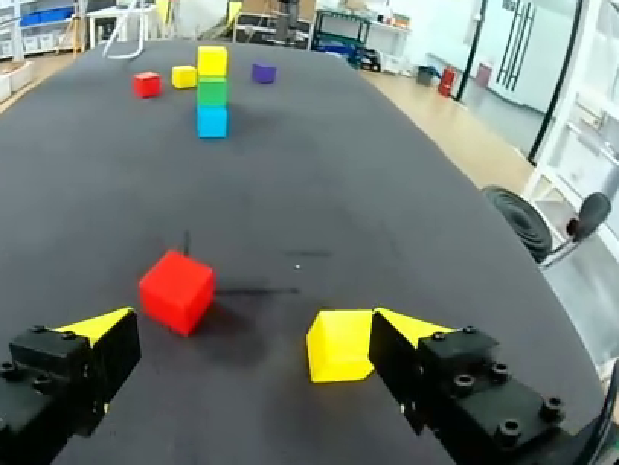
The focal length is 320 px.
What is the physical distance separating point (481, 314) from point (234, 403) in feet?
0.61

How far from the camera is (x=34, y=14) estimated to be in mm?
2357

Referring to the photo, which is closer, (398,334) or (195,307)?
(398,334)

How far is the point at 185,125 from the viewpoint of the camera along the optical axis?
341 millimetres

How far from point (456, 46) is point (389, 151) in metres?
4.89

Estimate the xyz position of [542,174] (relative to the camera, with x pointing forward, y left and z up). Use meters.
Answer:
(1.208, -1.106, 0.231)

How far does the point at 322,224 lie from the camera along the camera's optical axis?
0.26 metres

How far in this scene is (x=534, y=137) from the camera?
9.571 ft

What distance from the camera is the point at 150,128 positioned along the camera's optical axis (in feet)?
1.05

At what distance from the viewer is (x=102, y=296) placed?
16.3 cm

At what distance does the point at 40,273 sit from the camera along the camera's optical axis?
156 mm

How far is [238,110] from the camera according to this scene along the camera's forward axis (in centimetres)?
40.0

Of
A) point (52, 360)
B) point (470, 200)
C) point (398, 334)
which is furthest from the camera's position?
point (470, 200)

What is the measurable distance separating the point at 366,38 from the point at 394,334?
4805 millimetres

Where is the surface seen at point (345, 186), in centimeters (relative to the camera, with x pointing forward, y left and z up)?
(31.0, -3.5, 4.4)

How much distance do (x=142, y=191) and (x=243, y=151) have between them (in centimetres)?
11.7

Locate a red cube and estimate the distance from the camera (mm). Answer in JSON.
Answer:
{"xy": [177, 288], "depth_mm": 151}

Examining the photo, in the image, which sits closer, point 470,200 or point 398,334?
point 398,334
